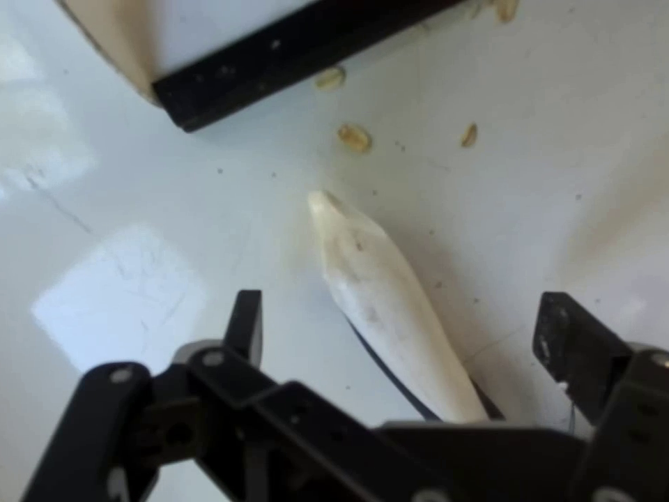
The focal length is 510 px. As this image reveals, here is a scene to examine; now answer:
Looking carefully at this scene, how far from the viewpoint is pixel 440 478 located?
7.5 centimetres

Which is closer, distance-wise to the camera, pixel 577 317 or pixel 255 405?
pixel 255 405

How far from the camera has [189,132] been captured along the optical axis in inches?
6.10

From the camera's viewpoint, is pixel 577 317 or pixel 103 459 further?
pixel 577 317

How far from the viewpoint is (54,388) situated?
202 mm

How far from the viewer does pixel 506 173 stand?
0.552ft

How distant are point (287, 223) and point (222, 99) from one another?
4.7cm

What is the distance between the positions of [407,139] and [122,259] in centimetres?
10.7

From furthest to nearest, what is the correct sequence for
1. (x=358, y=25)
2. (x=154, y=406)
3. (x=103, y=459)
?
(x=358, y=25) → (x=154, y=406) → (x=103, y=459)

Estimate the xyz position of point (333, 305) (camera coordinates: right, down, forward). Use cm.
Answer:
(-0.1, 2.0, 18.7)

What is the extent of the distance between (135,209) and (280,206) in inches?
1.97

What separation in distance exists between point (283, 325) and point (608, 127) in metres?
0.125

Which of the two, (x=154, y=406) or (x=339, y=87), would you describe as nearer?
(x=154, y=406)

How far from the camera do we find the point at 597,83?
0.158 metres

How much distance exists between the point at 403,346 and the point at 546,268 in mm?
60

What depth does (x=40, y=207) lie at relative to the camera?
0.563 ft

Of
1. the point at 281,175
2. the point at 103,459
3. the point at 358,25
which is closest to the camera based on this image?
the point at 103,459

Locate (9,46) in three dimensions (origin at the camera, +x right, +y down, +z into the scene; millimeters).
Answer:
(-99, -63, 150)

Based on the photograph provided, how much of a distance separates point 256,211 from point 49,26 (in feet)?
0.273

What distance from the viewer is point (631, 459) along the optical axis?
3.18 inches

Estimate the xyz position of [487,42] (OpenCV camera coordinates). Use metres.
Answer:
(0.044, -0.061, 0.152)

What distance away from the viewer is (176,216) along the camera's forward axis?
0.566ft

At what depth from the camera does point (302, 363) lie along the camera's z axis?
0.197 m
